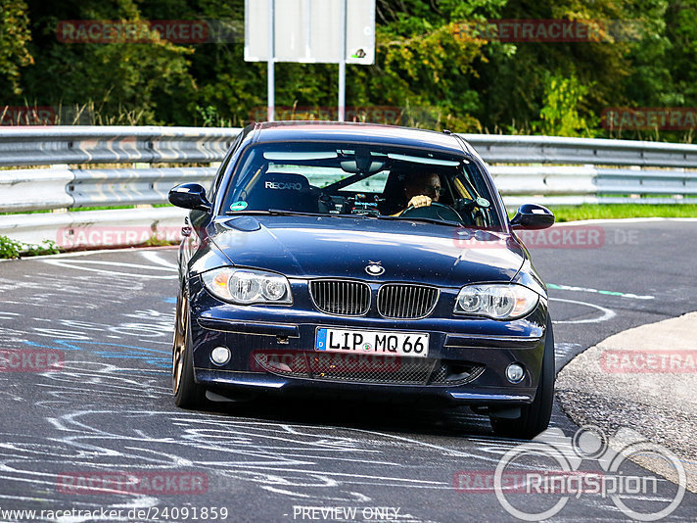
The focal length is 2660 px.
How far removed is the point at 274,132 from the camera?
1553cm

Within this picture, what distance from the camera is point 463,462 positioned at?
11.4 meters

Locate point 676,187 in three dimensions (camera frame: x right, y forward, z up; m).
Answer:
(5.64, 45.69, 1.27)

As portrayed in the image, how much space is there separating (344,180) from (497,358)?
3.52 meters

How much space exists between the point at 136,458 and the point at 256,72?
5804cm

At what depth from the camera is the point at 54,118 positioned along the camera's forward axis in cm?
5765

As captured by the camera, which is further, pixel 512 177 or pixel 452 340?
pixel 512 177

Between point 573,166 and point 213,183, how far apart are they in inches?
1039

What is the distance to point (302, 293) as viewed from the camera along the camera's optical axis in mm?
11961

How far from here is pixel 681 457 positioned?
1258 cm

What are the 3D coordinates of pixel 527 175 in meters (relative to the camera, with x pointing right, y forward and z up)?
(2.61, 38.88, 1.25)

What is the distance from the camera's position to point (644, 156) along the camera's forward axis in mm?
44347

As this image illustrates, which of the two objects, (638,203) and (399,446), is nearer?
(399,446)

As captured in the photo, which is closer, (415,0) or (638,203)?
(638,203)

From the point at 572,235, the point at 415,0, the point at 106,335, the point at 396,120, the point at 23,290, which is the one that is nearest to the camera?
the point at 106,335

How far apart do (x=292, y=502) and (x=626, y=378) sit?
24.7 ft

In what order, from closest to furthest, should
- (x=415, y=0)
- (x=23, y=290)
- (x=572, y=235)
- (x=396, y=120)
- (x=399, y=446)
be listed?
(x=399, y=446), (x=23, y=290), (x=572, y=235), (x=396, y=120), (x=415, y=0)

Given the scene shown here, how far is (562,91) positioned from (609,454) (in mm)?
61185

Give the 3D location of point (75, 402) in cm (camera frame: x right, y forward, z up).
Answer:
(-130, 1268, -67)

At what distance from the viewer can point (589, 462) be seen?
11813mm

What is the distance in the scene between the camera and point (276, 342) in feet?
39.1

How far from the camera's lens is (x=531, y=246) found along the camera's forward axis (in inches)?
1243

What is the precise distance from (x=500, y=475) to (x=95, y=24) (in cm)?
4904
